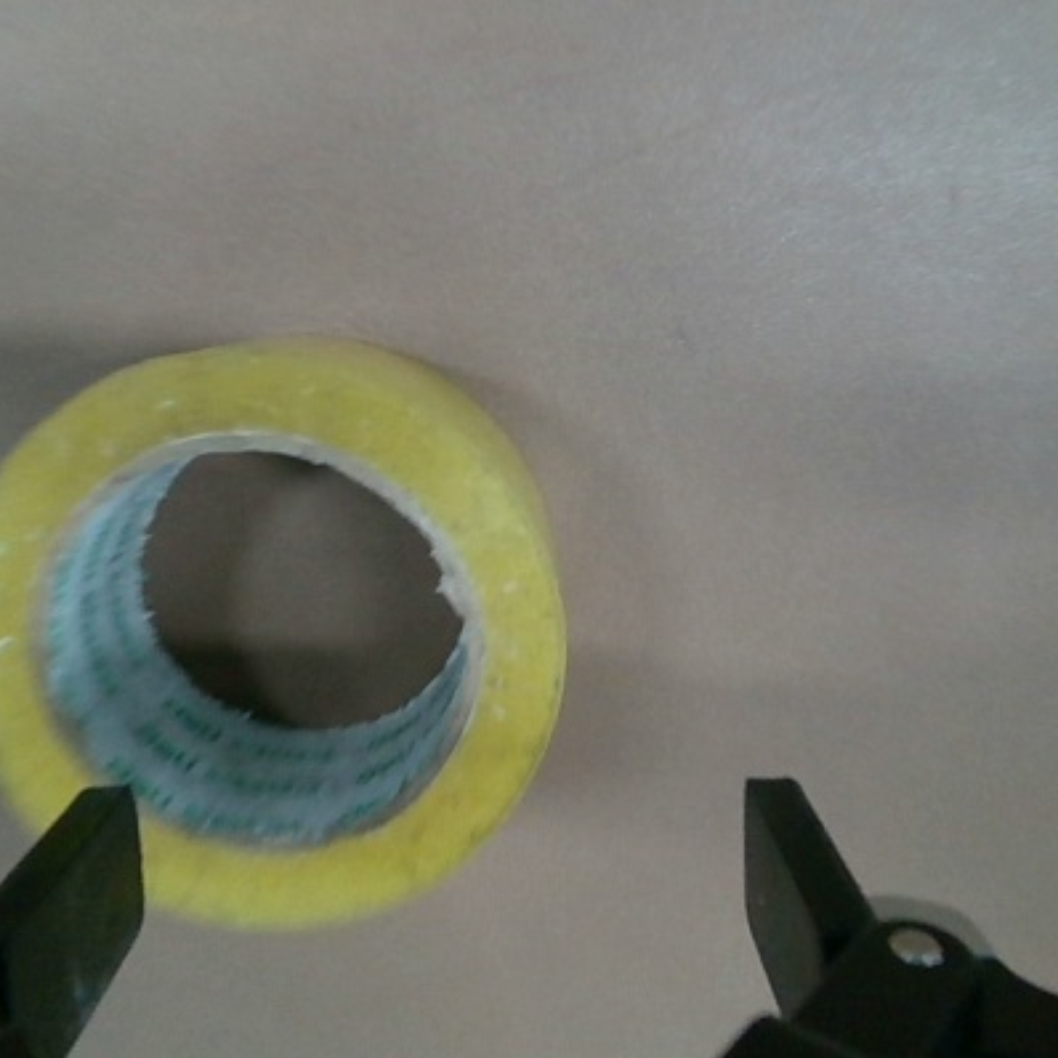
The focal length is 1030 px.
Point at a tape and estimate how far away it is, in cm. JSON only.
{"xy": [277, 828], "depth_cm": 19.1}
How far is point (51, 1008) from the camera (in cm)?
12.0
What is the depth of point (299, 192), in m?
0.21
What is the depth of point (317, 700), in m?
0.23
